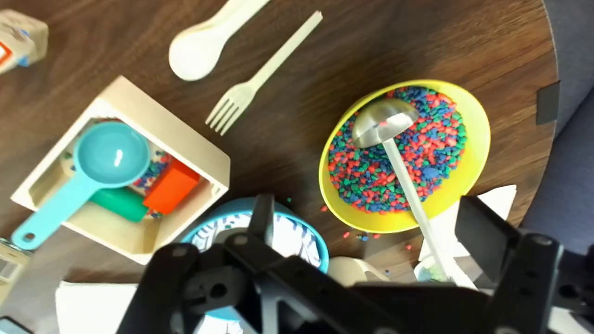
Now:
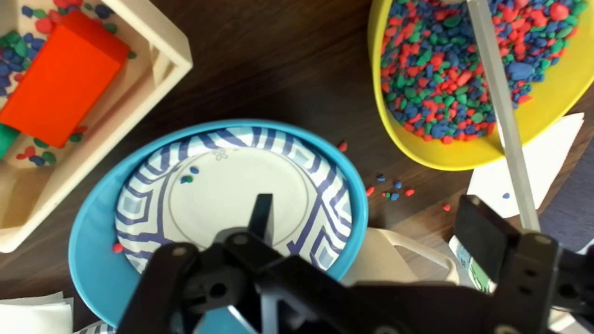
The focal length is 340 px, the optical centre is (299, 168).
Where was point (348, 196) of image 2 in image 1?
[315, 245]
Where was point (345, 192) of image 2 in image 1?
[313, 242]
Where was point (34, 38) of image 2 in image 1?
[159, 164]
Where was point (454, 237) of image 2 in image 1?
[419, 265]
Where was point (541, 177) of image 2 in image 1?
hidden
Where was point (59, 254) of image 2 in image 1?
hidden
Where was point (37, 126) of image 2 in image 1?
[157, 204]
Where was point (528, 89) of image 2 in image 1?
[439, 182]
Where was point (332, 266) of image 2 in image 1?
hidden
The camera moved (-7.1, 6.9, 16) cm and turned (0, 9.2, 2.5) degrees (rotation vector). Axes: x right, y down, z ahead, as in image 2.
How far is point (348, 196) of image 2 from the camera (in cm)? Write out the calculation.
In image 1: (315, 245)
Lens distortion: small
Without the rotation = (315, 245) rotated by (0, -9.2, -2.5) degrees = (264, 246)
Parallax in x = 264 − 348 = -84 px
Pixels from centre = 264 − 299 = -35 px
Depth = (focal length × move right − pixels from centre × move ahead) / parallax = (340 × (-7.1) − (-35) × 16) / (-84) = (-2414 − (-560)) / (-84) = -1854 / (-84) = 22.1 cm
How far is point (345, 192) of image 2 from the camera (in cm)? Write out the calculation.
In image 1: (313, 242)
Lens distortion: small
Without the rotation = (313, 242) rotated by (0, -9.2, -2.5) degrees = (261, 243)
Parallax in x = 261 − 345 = -84 px
Pixels from centre = 261 − 299 = -38 px
Depth = (focal length × move right − pixels from centre × move ahead) / parallax = (340 × (-7.1) − (-38) × 16) / (-84) = (-2414 − (-608)) / (-84) = -1806 / (-84) = 21.5 cm
